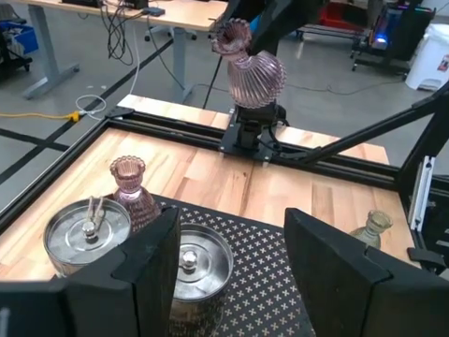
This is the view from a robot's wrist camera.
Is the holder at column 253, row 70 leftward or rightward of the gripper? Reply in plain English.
Right!
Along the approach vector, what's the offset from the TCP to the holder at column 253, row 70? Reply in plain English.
21.5 centimetres in the pointing direction.
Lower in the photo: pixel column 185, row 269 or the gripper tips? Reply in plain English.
Pixel column 185, row 269 is lower in the photo.
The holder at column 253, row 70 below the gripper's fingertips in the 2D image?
No.
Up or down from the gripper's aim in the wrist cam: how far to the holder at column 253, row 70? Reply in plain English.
4.7 centimetres up.
